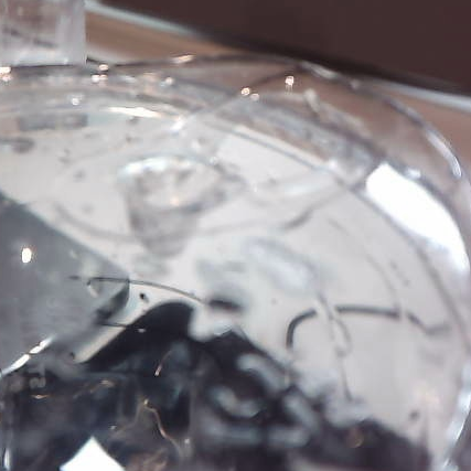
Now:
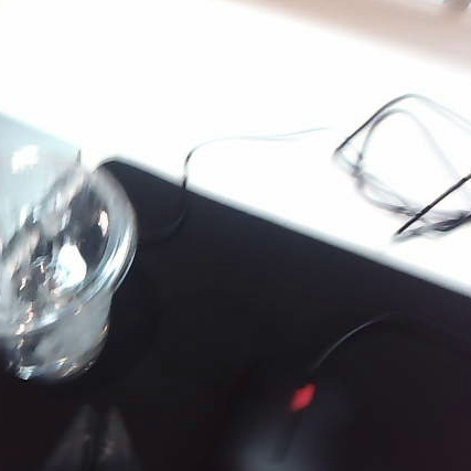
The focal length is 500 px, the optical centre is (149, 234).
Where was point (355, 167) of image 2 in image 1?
out of view
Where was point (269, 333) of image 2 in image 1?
out of view
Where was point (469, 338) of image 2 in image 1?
out of view
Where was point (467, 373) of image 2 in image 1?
out of view
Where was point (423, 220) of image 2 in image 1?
out of view
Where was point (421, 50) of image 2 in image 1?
out of view
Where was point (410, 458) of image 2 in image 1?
out of view
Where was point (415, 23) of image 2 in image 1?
out of view
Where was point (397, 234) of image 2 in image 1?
out of view
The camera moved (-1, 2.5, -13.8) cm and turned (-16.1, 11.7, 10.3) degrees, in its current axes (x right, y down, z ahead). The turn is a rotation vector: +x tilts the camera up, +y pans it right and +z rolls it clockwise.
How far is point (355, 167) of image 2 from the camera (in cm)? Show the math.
Match in image 1: out of view, so can't triangulate
Estimated depth ≈ 39.3 cm
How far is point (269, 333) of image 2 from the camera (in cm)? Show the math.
Match in image 1: out of view, so can't triangulate
Estimated depth ≈ 31.0 cm
